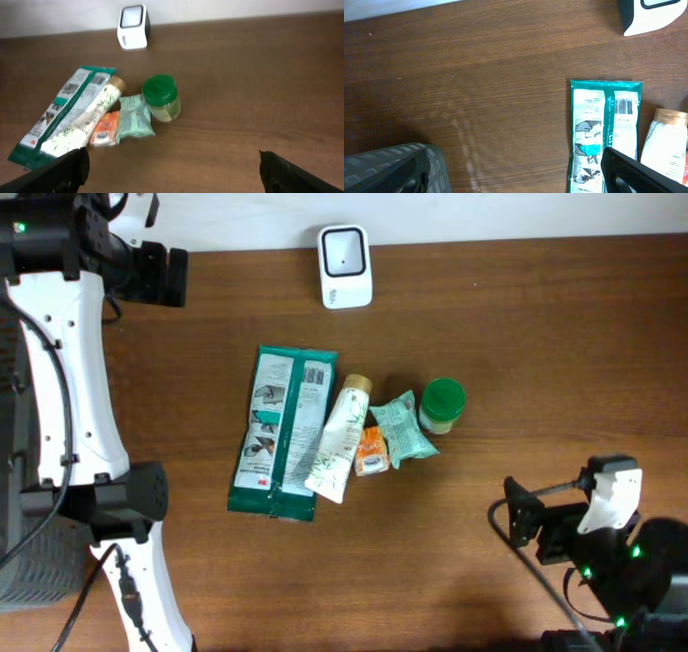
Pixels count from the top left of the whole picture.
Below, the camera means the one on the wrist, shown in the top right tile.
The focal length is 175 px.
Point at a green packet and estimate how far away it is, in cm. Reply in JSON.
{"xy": [604, 136], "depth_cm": 34.4}
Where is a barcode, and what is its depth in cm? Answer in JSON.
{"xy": [623, 106], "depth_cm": 34.4}
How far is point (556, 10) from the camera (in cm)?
37.9
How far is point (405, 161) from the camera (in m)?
0.076
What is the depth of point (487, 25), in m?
0.388
